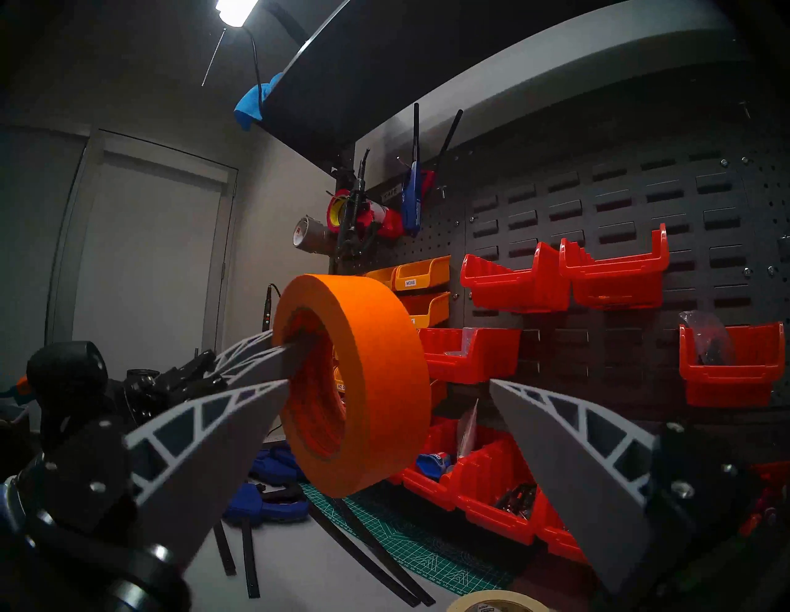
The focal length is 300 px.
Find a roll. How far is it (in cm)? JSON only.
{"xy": [376, 385], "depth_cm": 12.2}
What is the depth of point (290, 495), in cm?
46.0
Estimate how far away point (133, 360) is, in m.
1.725
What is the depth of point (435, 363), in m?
0.409
